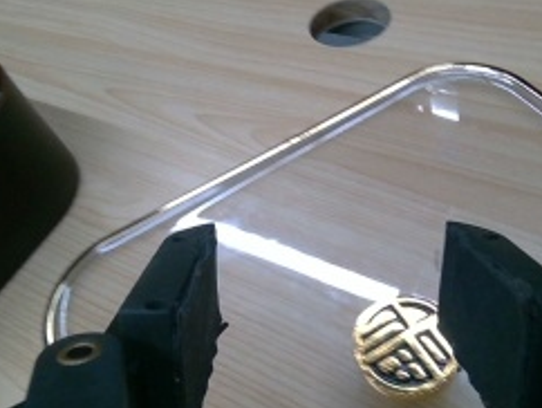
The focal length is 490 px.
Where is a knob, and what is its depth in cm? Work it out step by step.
Position in the image: (402, 348)
Endpoints: (384, 300), (418, 392)
Size in pixels = √((418 − 384)² + (392 − 300)²) = 98 px
True size ≈ 3.1 cm
Depth = focal length × true size / size in pixels = 490 × 3.1 / 98 = 15.5 cm
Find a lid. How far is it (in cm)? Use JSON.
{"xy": [489, 158], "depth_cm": 22.1}
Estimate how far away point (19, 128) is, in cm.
22.3
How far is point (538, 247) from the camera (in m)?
0.192
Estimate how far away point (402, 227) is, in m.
0.210
